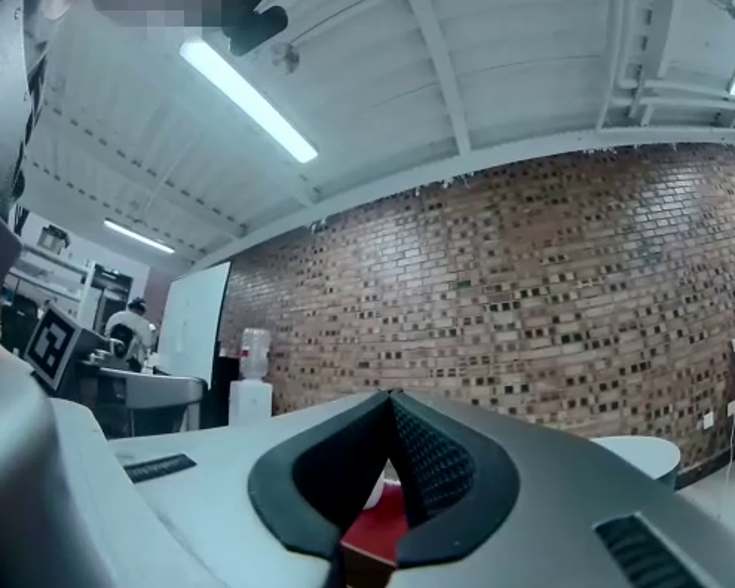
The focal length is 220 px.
Q: The point at (395, 150) — depth? (in m) Just the number.
A: 2.11
Q: Estimate the distance between the camera and the point at (284, 224). (in m) Just the number.
A: 2.86
Q: Guess how far the point at (288, 229) is from the lens. (in m) Just the number.
A: 2.77
Q: Depth of the point at (236, 366) from the viewer? (in m) Just the number.
A: 2.46
Q: Not the pixel distance, the real one: how far is the point at (288, 229) from the point at (523, 357)? (in m) Just the number.
A: 2.82
